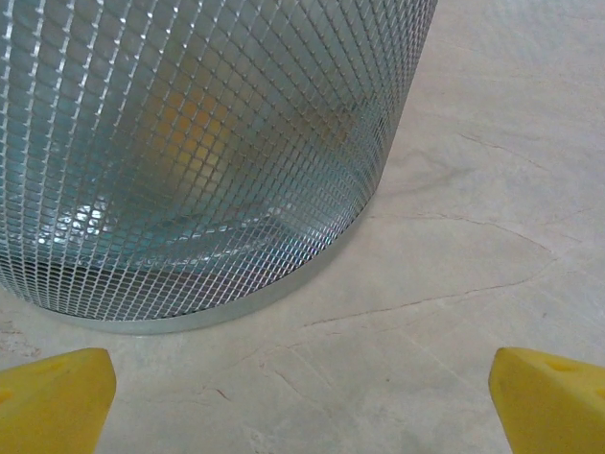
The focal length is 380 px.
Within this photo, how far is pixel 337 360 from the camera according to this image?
5.66 inches

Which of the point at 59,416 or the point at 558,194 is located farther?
the point at 558,194

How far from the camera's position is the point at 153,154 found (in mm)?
89

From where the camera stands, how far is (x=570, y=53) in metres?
0.277

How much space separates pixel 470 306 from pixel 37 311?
18.1 centimetres

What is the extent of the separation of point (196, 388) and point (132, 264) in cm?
5.5

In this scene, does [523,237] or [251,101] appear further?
[523,237]

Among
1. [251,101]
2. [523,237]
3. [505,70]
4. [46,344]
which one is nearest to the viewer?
[251,101]

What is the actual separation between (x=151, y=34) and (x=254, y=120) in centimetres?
3.0

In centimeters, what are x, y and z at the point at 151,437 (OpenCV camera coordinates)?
(-5.2, 7.2, 12.8)

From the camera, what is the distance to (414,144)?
21.8 cm

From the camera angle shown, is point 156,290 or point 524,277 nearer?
point 156,290

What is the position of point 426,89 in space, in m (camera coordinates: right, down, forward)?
(0.082, -0.091, 0.251)

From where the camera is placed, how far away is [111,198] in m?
0.094

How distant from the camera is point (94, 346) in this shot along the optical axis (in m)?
0.147

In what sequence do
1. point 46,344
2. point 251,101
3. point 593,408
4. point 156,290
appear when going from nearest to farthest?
1. point 593,408
2. point 251,101
3. point 156,290
4. point 46,344

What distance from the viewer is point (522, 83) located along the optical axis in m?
0.254

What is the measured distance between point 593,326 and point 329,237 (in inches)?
4.40

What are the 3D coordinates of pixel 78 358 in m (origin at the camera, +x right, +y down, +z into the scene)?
(-0.050, 0.029, 0.082)

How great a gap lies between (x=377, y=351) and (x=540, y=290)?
0.078 meters

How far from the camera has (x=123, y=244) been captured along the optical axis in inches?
4.22

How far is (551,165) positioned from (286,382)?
0.182m

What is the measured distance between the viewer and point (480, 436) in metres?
0.128
